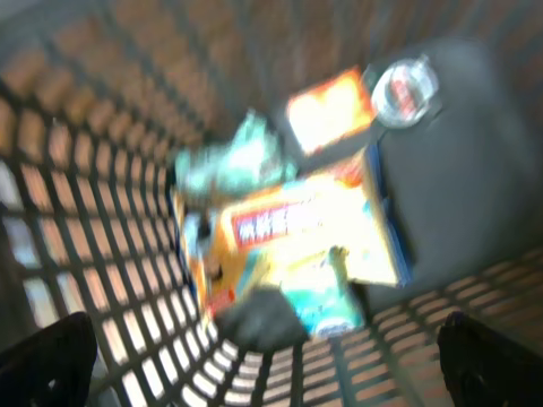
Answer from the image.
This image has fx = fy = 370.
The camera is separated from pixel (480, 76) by 36.3 cm.
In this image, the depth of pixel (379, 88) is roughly 37.5 cm.
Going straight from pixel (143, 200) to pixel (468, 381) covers 32.1 cm.
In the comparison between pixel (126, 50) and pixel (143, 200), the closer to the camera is pixel (126, 50).
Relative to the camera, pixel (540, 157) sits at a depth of 33.9 cm.
